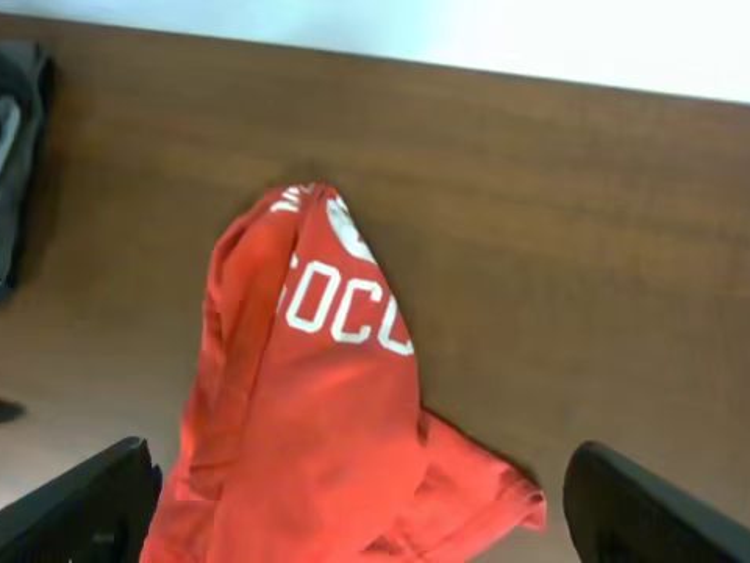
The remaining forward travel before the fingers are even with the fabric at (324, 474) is 7.9 inches.
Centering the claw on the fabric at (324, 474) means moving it 1.1 inches to the left and 8.2 inches down.
